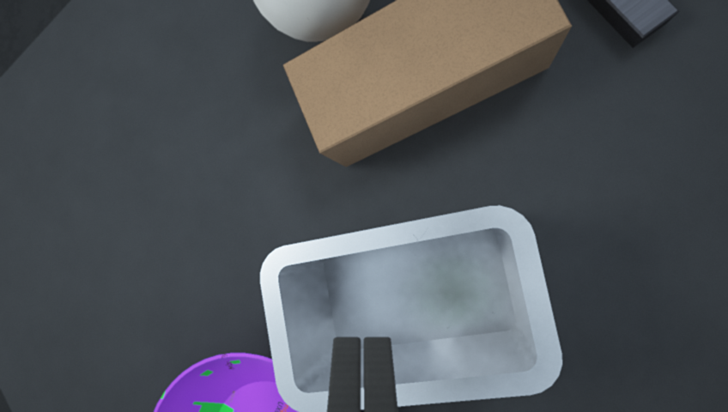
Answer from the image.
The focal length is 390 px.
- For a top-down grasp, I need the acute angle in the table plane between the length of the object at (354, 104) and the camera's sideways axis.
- 24 degrees
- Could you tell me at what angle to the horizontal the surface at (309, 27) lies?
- 79 degrees
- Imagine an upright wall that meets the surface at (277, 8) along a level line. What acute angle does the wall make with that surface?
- 27 degrees
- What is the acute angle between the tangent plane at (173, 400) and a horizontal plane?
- 58 degrees
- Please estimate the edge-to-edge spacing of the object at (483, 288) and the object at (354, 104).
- 4 cm
